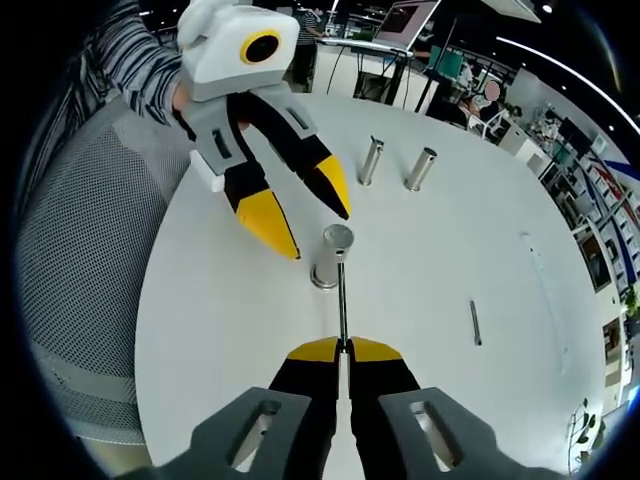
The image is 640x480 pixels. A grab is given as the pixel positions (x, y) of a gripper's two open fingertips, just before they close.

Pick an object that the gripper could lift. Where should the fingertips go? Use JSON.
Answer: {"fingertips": [[357, 159], [380, 159]]}

